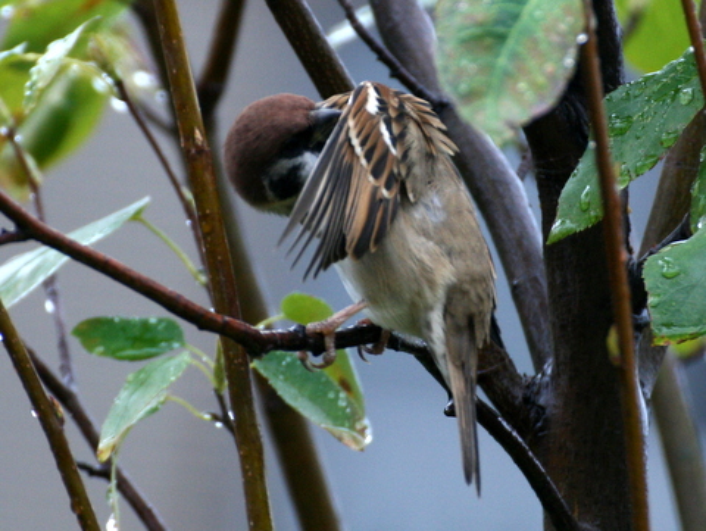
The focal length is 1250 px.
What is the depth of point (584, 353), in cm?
28.9
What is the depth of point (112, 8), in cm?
30.6
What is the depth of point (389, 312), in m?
0.334
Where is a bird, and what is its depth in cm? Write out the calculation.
Position in the image: (380, 219)
Edges: (289, 96), (477, 487)
Size in the image = √((477 - 289)² + (487 - 96)²) = 434 px
True size ≈ 11.5 cm
Depth = focal length × true size / size in the image = 1250 × 11.5 / 434 = 33.1 cm
